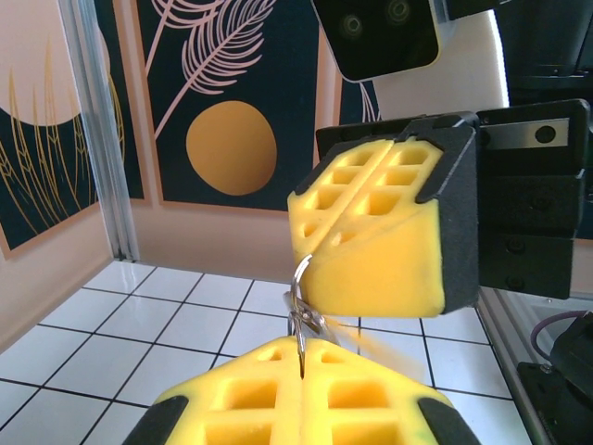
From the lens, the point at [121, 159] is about 73.3 cm away.
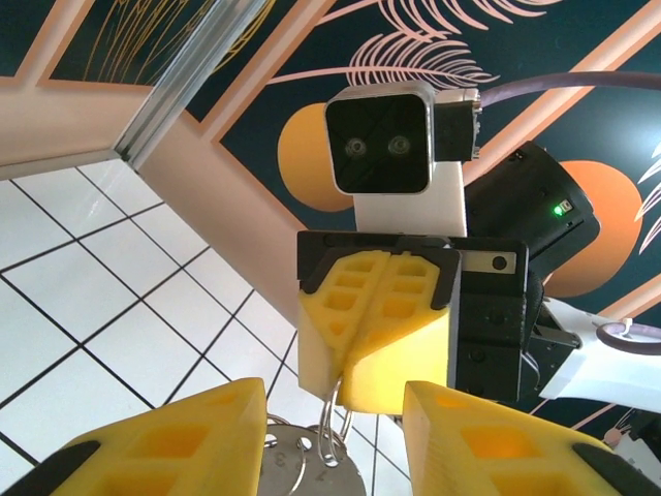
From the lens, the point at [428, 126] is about 15.9 cm away.
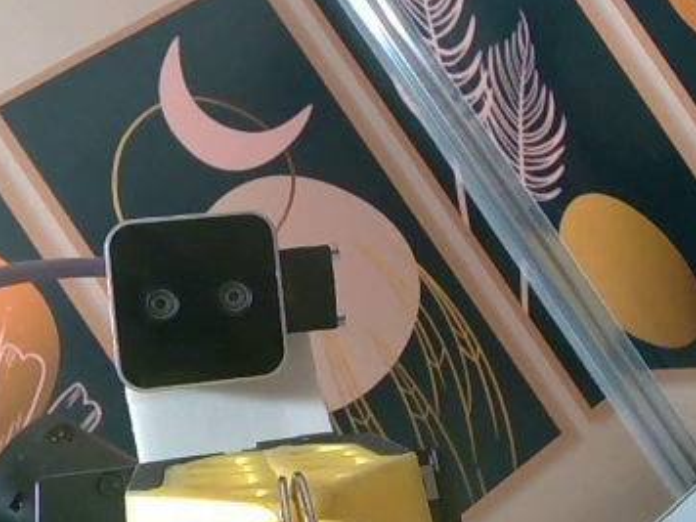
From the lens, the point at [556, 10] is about 66.4 cm away.
